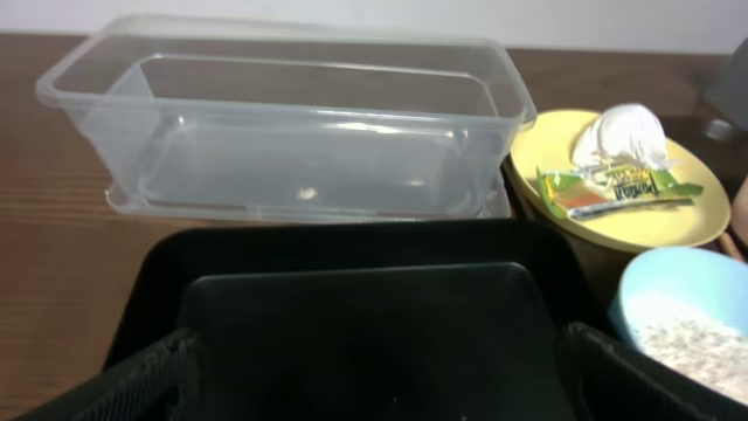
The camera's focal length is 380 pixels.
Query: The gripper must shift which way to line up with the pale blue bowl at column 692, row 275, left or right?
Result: Right.
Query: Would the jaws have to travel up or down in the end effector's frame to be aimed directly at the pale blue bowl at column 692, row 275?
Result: Down.
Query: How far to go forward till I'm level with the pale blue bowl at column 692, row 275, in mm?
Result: 131 millimeters.
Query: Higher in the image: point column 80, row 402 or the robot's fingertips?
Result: The robot's fingertips.
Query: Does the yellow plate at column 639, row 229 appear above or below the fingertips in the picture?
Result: Above.
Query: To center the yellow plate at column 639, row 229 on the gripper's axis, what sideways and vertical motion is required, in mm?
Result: Right: 220 millimeters, down: 80 millimeters.
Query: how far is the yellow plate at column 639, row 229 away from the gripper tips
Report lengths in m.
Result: 0.312 meters.
